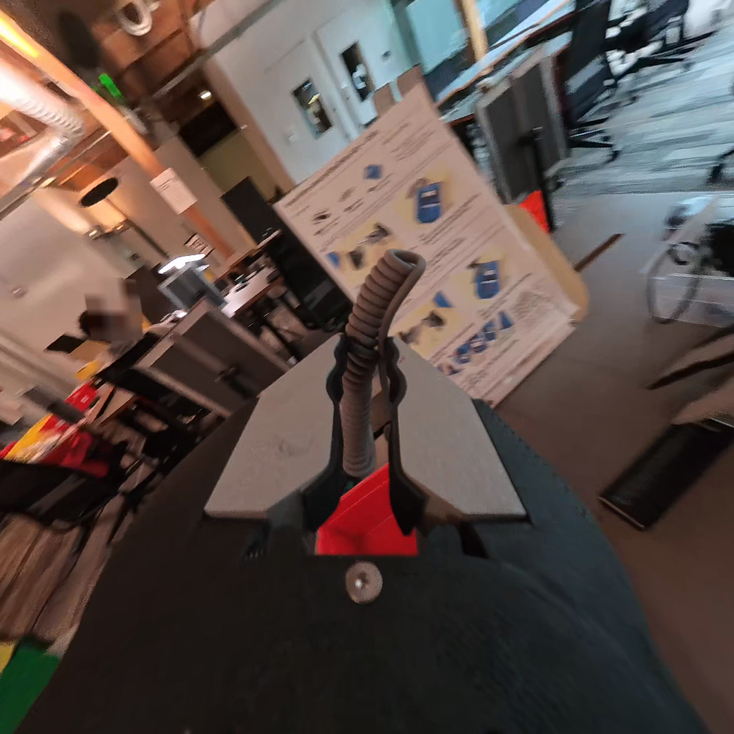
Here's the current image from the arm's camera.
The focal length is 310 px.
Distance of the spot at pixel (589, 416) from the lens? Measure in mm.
480 mm

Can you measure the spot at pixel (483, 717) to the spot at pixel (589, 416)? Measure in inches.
21.8 in

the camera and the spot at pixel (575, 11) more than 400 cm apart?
no

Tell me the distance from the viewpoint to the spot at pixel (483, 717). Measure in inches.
1.5 in

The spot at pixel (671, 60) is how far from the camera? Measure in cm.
264.2 cm

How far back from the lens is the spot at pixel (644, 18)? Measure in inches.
96.0 in

